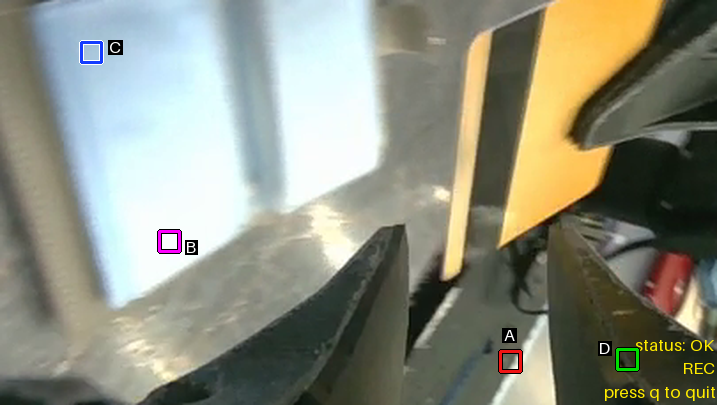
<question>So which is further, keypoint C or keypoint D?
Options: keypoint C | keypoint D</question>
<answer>keypoint C</answer>
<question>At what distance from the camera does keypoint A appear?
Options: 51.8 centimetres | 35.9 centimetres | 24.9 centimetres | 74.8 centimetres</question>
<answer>51.8 centimetres</answer>
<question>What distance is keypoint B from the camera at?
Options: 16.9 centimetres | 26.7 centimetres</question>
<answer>26.7 centimetres</answer>
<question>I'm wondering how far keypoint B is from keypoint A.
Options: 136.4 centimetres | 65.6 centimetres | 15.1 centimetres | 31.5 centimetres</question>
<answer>31.5 centimetres</answer>
